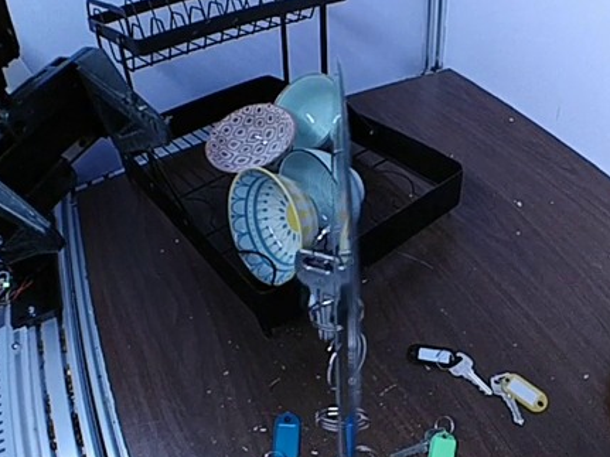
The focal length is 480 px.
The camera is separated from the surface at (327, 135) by 59.5 cm.
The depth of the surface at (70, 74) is 24.8 cm.
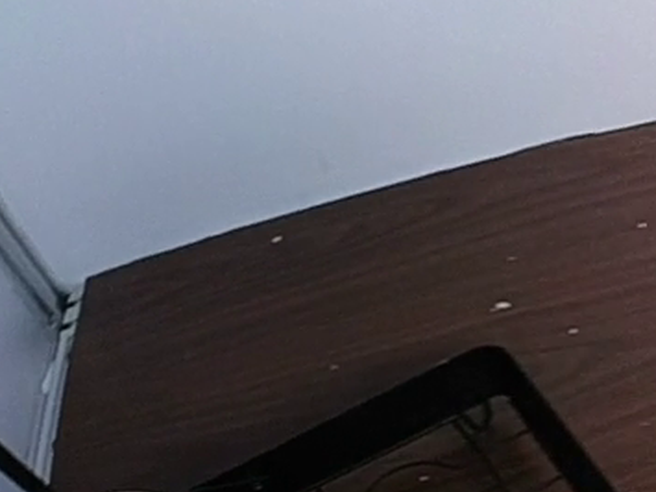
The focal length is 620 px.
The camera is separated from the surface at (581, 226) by 46.2 cm.
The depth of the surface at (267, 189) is 56.2 cm.
